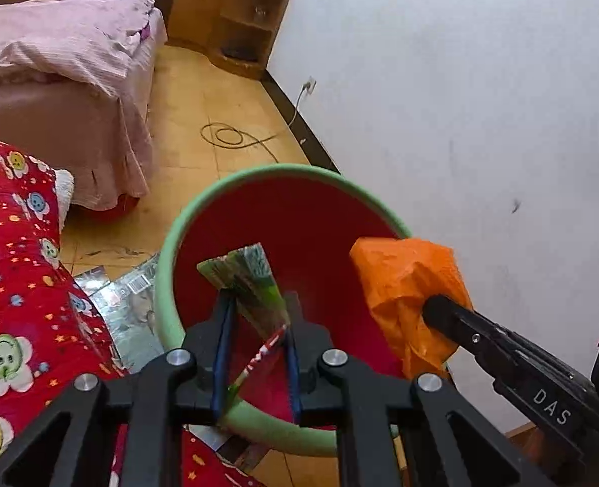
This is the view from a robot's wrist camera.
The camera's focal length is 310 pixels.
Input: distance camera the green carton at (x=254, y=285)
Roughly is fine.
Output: From the lens, the green carton at (x=254, y=285) is about 10 centimeters away.
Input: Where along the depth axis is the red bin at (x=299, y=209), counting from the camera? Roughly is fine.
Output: In camera coordinates, the red bin at (x=299, y=209) has a depth of 31 centimeters.
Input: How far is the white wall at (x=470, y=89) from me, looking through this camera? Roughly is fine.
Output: The camera is separated from the white wall at (x=470, y=89) by 72 centimeters.
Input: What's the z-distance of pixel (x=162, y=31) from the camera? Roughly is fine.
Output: Pixel (x=162, y=31) appears at a camera distance of 153 centimeters.
